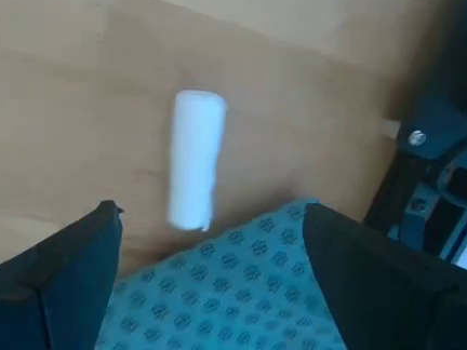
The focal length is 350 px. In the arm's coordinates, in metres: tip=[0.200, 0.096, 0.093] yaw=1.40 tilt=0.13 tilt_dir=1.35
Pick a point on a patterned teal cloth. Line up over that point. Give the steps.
Patterned teal cloth: at (237, 286)
Spot straight below the gripper: (180, 131)
Gap right in the picture ≈ 0.031 m
Gap up in the picture ≈ -0.094 m
Picture right, in the arm's axes = (cos(yaw), sin(yaw)) = (cos(1.40), sin(1.40)) = (0.170, 0.985)
Picture up, in the arm's axes = (-sin(yaw), cos(yaw)) = (-0.985, 0.170)
Move = gap right × picture right + gap up × picture up = 0.031 × (0.170, 0.985) + (-0.094) × (-0.985, 0.170) = (0.098, 0.015) m
Goal = tip + move = (0.200, 0.096) + (0.098, 0.015) = (0.298, 0.111) m
Distance to move = √(0.098² + 0.015²) = 0.099 m
Lined up before moving (within 0.02 m)? 0.099 ≥ 0.02, so no
